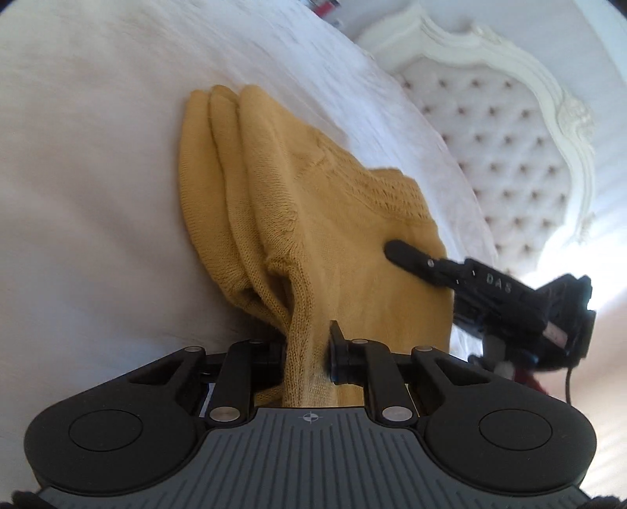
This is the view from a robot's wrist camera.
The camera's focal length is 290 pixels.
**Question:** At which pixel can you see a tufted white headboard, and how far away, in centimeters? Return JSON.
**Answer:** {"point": [502, 149], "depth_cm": 112.0}

